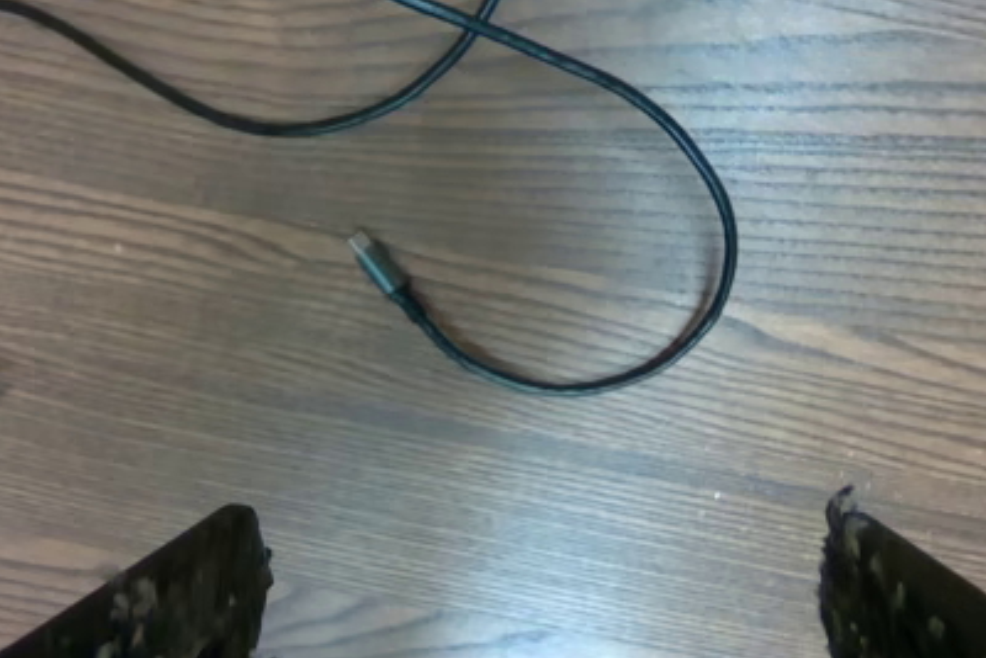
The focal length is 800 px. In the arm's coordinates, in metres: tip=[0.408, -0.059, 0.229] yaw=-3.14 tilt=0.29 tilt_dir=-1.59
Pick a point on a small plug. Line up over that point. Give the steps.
Small plug: pixel (385, 274)
Going straight down, the gripper lands at: (543, 253)
Offset right in the image: about -0.063 m
Offset up in the image: about -0.008 m
Image right, in the arm's axes = (cos(yaw), sin(yaw)) = (cos(-3.14), sin(-3.14)) = (-1.000, -0.002)
Image up, in the arm's axes = (-sin(yaw), cos(yaw)) = (0.002, -1.000)
Move = offset right * image right + offset up * image up = -0.063 * (-1.000, -0.002) + (-0.008) * (0.002, -1.000) = (0.063, 0.008) m
New position = tip + move = (0.408, -0.059) + (0.063, 0.008) = (0.471, -0.051) m
Length of the move = sqrt(0.063^2 + 0.008^2) = 0.064 m
Lined up before moving (within 0.02 m)? 0.064 >= 0.02, so no
